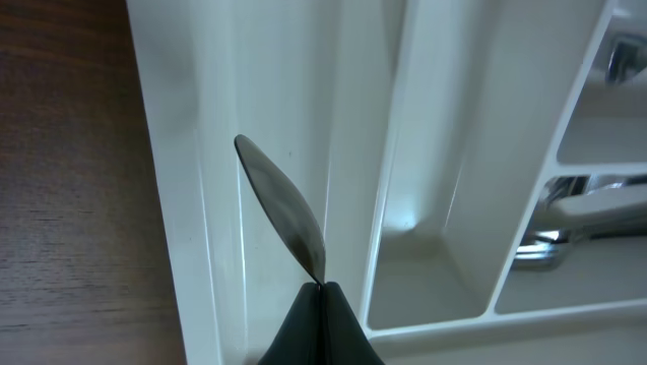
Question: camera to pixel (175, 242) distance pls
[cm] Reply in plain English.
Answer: Measured from the camera, pixel (175, 242) is 13.9 centimetres away.

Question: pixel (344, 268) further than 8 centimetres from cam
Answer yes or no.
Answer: yes

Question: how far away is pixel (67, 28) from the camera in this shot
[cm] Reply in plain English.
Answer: Pixel (67, 28) lies at roughly 14.0 centimetres from the camera.

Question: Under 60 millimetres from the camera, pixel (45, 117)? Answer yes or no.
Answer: no

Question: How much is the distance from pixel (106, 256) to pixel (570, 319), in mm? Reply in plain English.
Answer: Straight-line distance, pixel (106, 256) to pixel (570, 319): 376 millimetres.

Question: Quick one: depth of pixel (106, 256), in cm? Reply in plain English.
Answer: In camera coordinates, pixel (106, 256) has a depth of 18.9 centimetres.

